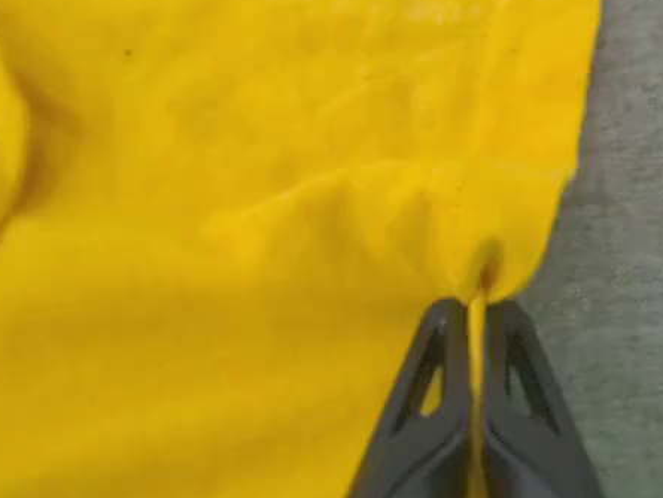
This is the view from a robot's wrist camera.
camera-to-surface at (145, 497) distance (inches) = 4.1
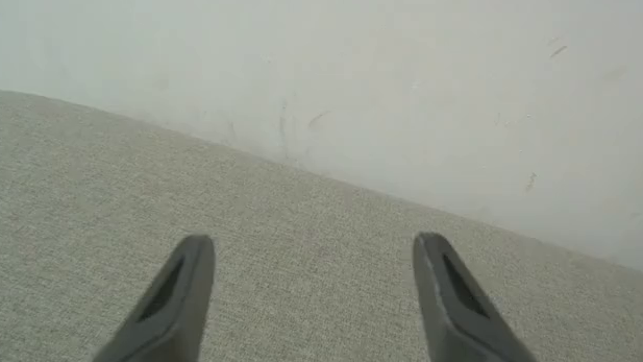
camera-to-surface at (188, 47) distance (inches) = 20.8
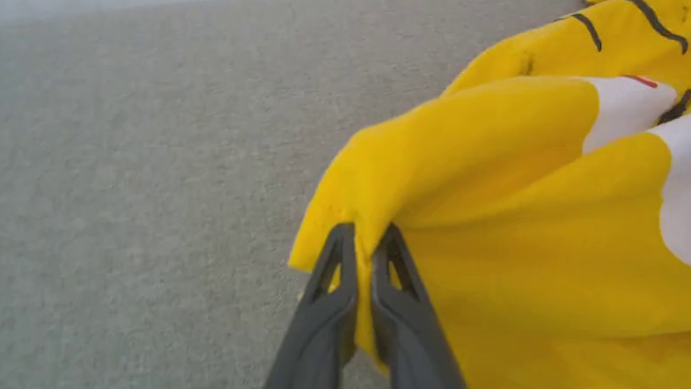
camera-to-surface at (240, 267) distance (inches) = 7.4
